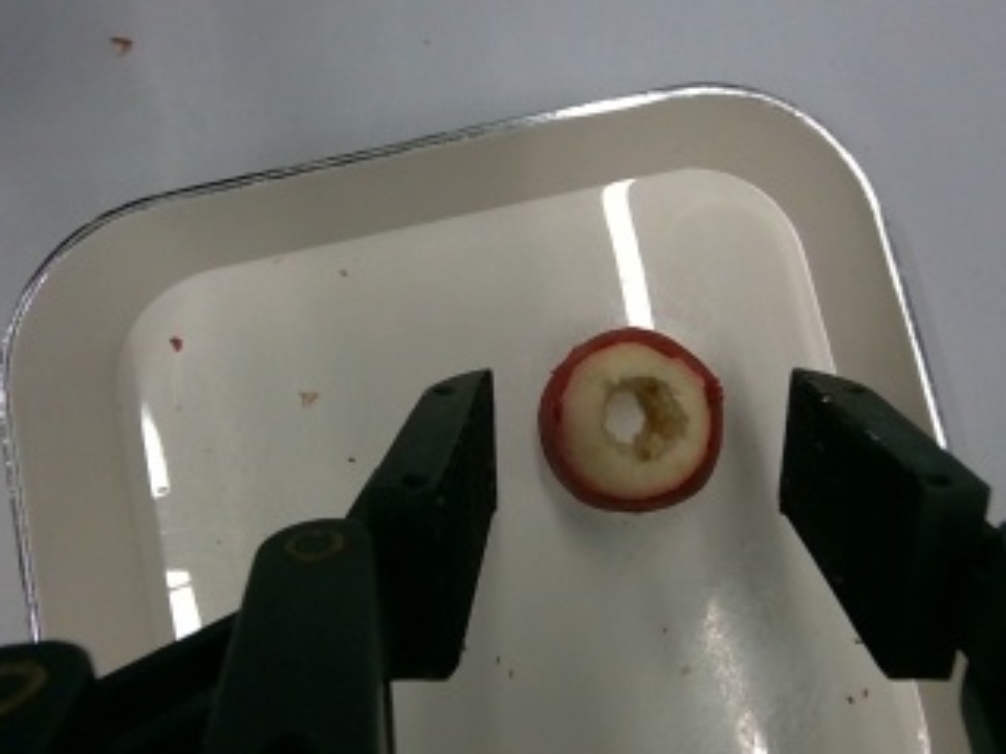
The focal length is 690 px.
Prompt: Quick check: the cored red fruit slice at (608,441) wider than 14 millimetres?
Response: yep

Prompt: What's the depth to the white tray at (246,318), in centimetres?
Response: 13.0 centimetres

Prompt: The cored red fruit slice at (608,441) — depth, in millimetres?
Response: 108 millimetres

